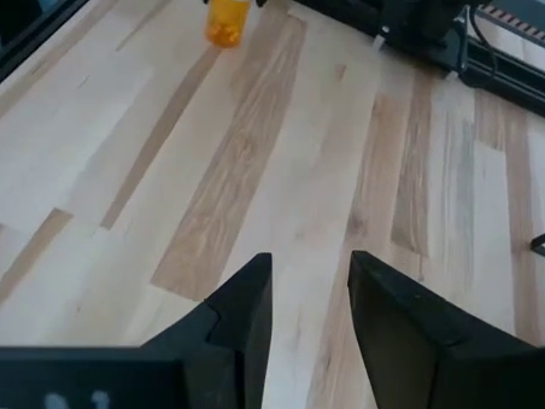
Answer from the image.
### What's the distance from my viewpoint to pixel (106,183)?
Looks like 30.9 cm.

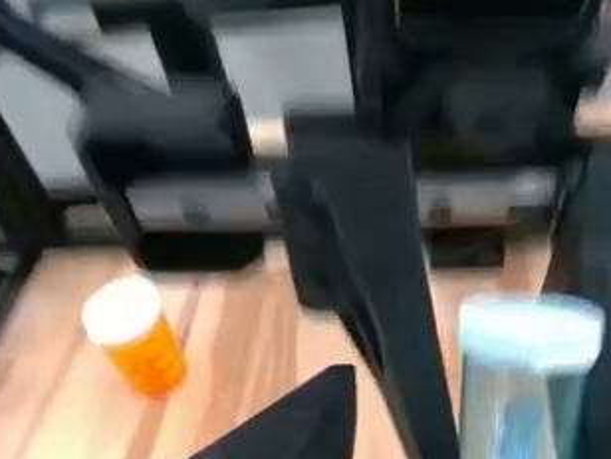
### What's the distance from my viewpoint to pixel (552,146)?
Looks like 14.9 cm.

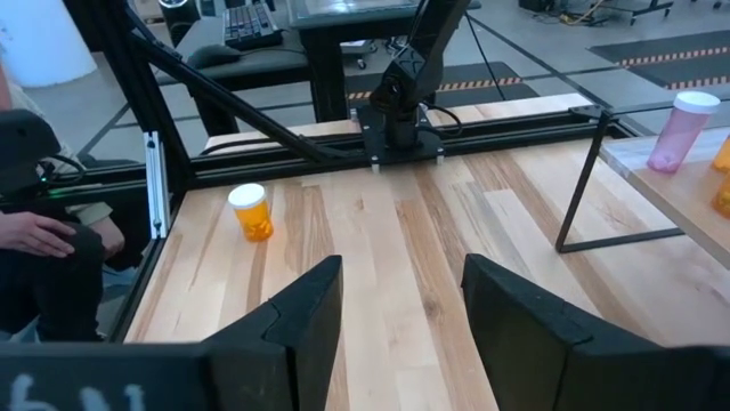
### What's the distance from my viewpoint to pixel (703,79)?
Looks like 276.1 cm.

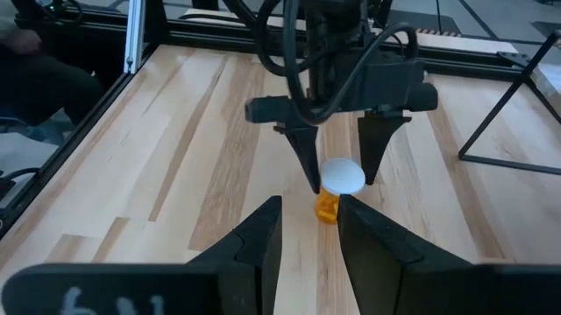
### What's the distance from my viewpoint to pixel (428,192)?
Looks like 35.7 cm.

